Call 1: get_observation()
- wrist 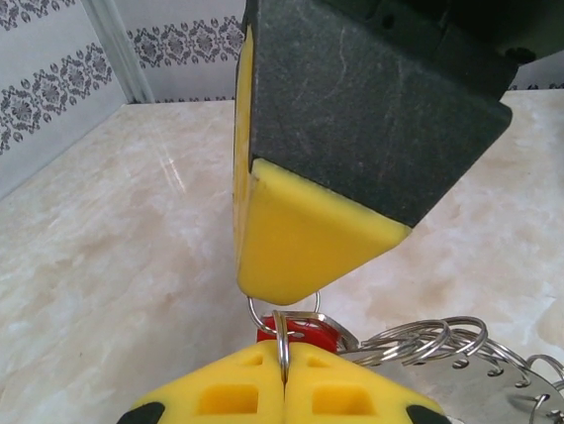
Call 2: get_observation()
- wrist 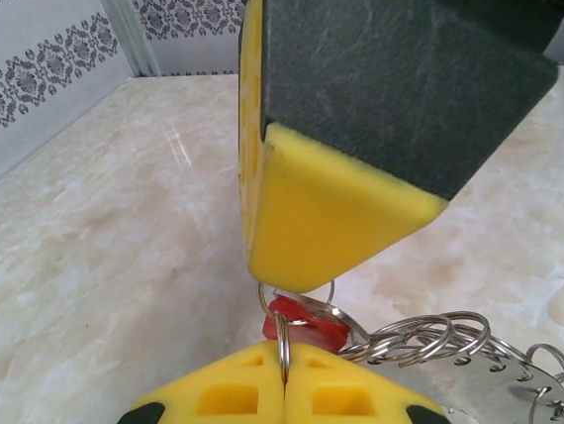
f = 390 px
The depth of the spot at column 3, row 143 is 21.8 inches.
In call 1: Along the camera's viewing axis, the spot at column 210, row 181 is 18.0 inches out.
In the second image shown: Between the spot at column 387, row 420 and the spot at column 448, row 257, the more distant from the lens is the spot at column 448, row 257.
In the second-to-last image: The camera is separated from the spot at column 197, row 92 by 29.3 inches.
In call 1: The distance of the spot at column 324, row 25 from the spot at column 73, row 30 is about 29.2 inches.
